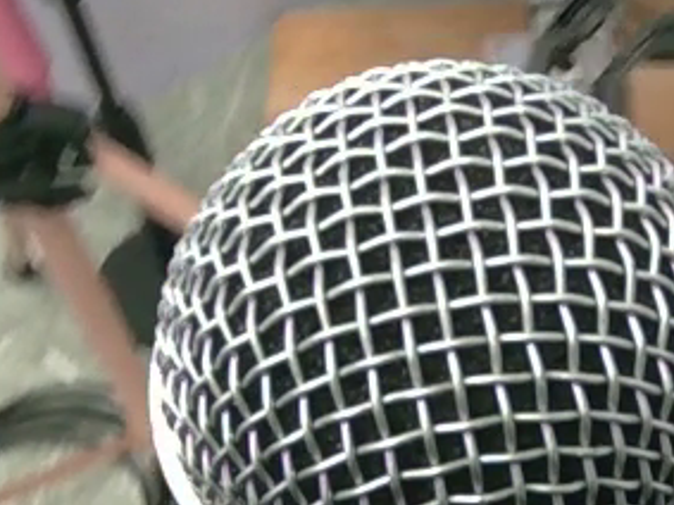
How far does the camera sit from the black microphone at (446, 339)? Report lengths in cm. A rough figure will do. 8
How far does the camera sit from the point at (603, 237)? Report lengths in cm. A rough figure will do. 8
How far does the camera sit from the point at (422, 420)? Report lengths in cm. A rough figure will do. 8
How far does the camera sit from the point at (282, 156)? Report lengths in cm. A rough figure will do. 9
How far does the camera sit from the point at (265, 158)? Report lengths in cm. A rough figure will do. 9
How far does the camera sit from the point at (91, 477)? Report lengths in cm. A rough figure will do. 62
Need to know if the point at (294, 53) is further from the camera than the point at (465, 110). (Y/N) Y
